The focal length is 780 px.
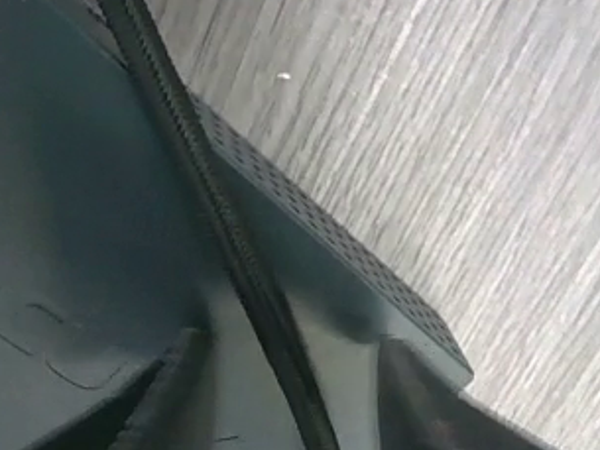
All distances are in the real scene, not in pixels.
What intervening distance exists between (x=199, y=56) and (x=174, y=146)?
29mm

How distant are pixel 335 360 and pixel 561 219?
0.066 metres

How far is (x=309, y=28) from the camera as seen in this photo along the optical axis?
0.506 ft

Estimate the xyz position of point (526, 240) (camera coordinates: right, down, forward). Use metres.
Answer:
(0.054, 0.004, 0.182)

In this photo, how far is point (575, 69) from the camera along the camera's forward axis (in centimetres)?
16.6

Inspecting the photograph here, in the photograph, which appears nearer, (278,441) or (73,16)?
(73,16)

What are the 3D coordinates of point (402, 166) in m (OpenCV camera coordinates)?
(0.022, -0.013, 0.170)

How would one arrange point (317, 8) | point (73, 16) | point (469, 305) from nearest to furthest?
point (73, 16)
point (317, 8)
point (469, 305)

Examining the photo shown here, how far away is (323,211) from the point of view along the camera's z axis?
168 mm

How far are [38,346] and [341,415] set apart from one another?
6.4 cm

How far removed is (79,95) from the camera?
12.9cm

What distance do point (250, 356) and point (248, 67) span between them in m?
0.058

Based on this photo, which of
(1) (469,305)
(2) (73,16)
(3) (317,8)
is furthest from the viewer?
(1) (469,305)

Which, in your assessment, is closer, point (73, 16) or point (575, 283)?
point (73, 16)

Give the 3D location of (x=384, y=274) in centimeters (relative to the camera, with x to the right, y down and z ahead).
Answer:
(1.9, 1.1, 17.2)

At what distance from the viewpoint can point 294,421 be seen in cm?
16.3

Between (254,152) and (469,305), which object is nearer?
(254,152)

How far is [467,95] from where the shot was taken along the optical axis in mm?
165

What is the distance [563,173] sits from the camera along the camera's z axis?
0.577ft

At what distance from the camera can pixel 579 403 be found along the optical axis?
0.676ft

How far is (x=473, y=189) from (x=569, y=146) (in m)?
0.024

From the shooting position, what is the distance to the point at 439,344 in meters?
0.166
